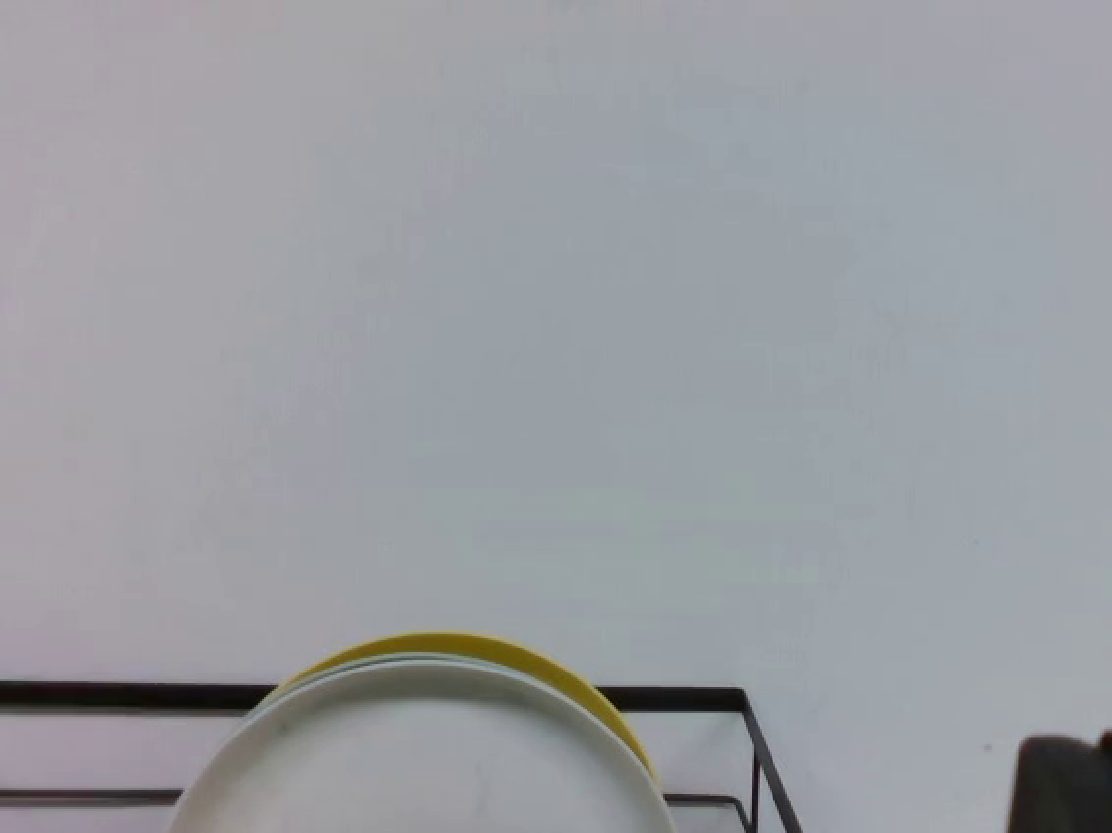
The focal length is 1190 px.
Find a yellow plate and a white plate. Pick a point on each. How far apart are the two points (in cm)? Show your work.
Yellow plate: pixel (518, 658), depth ≈ 44.6 cm
White plate: pixel (430, 796), depth ≈ 42.4 cm
Offset in the image plane ≈ 5.4 cm
Depth offset = 44.6 - 42.4 = 2.2 cm
Straight-line distance = √(offset in the image plane² + depth offset²) = √(5.4² + 2.2²) = 5.8 cm
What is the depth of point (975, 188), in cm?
52.3
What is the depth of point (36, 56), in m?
0.48
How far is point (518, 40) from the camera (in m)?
0.49
